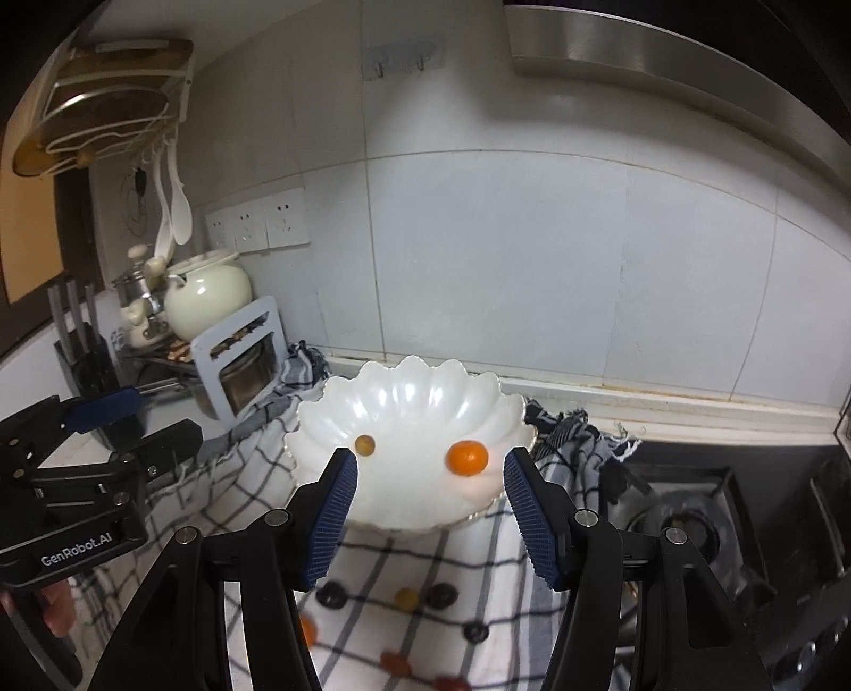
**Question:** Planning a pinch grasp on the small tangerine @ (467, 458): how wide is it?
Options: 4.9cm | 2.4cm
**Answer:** 4.9cm

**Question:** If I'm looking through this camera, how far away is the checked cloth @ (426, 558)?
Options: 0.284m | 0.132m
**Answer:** 0.284m

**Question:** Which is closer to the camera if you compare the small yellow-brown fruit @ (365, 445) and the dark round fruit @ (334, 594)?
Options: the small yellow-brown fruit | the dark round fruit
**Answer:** the dark round fruit

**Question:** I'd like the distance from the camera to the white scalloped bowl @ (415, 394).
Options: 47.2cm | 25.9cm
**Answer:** 47.2cm

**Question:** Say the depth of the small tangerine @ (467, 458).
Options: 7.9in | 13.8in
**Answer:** 13.8in

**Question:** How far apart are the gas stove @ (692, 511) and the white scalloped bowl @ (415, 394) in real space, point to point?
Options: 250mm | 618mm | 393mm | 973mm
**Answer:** 393mm

